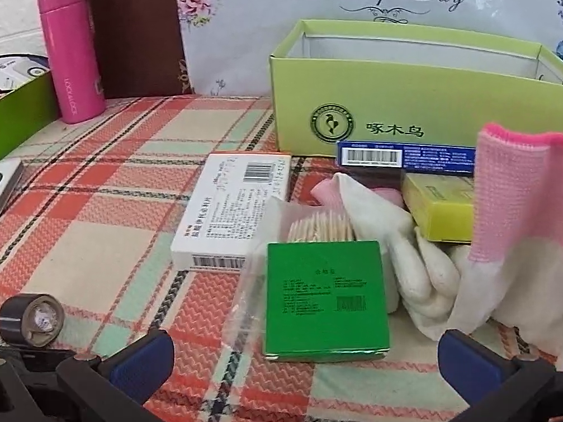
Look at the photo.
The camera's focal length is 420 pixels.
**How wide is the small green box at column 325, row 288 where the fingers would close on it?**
Close to 2.3 inches.

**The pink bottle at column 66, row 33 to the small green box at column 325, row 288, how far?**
roughly 17.8 inches

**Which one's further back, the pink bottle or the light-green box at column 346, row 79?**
Farther: the pink bottle

